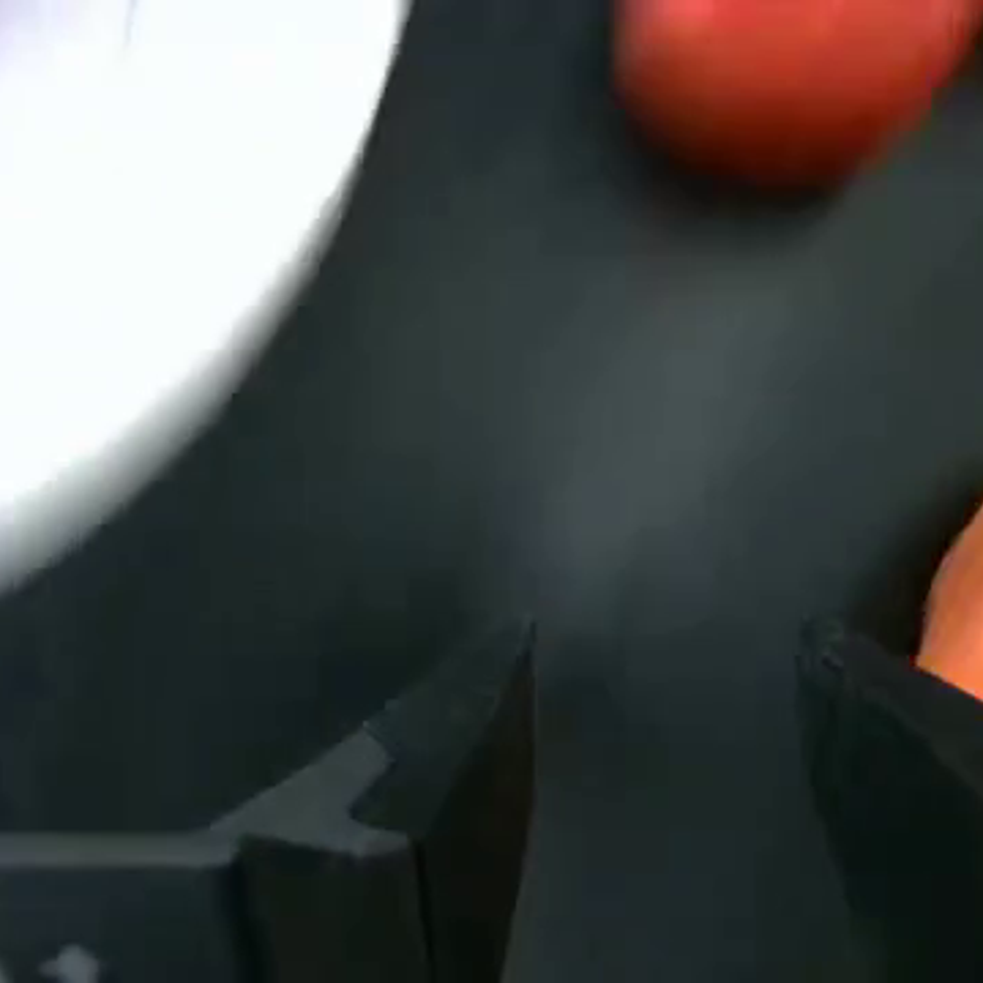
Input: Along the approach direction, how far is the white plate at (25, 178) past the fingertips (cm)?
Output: 12 centimeters
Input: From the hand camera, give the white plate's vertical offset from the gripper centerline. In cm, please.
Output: 6 centimeters up
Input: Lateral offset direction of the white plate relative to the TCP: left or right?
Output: left
